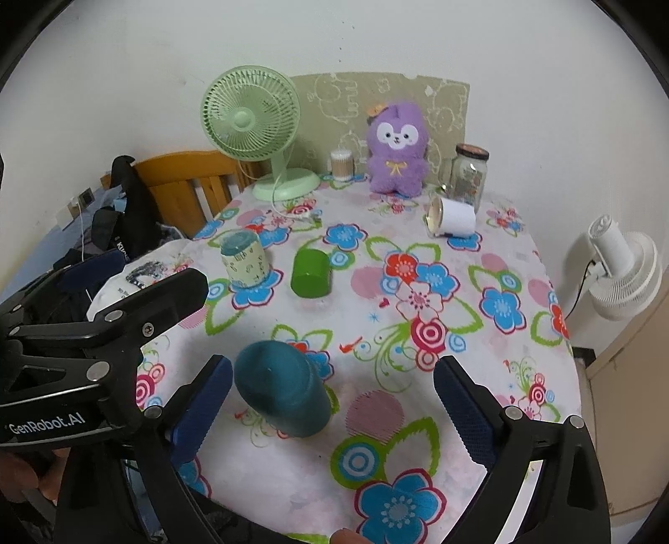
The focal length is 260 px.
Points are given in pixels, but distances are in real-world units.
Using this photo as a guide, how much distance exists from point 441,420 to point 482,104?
0.637 meters

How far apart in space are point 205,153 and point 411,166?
607 mm

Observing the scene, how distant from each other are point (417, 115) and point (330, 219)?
1.051 feet

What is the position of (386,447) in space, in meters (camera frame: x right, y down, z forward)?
(0.052, 0.155, 0.210)

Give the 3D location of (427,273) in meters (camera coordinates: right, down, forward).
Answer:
(0.141, -0.020, 0.365)

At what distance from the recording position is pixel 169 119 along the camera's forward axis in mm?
612

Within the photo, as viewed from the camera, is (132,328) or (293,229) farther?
(293,229)

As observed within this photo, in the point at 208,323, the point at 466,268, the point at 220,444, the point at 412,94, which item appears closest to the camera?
the point at 220,444

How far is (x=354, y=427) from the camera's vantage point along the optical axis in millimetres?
228

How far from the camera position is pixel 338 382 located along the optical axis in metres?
0.264

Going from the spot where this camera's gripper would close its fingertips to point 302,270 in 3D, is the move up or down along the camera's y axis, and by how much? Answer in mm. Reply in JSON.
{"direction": "up", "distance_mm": 57}

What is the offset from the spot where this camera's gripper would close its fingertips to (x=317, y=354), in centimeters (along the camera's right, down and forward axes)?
(-1.8, 4.2, 16.1)

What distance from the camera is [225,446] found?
214 mm

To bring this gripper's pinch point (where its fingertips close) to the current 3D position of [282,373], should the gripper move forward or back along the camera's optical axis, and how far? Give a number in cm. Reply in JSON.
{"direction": "forward", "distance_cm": 3.3}

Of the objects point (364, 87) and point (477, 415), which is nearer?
point (477, 415)

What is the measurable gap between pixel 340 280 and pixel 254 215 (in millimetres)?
283

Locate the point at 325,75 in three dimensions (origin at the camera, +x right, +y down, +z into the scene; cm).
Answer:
(-1.5, -50.8, 46.7)

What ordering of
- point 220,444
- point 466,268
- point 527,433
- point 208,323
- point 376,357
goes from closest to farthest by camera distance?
1. point 527,433
2. point 220,444
3. point 376,357
4. point 208,323
5. point 466,268

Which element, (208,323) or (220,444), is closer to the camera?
(220,444)

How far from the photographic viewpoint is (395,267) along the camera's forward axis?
1.261 ft

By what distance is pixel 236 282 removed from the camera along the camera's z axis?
1.192 feet

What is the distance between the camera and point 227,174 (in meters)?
0.705

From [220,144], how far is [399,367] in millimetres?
540

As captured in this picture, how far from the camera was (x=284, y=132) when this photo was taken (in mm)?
433

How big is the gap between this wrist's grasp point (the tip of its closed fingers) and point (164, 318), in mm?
83

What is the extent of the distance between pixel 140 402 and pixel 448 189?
661 millimetres

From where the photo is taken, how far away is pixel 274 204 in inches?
22.00
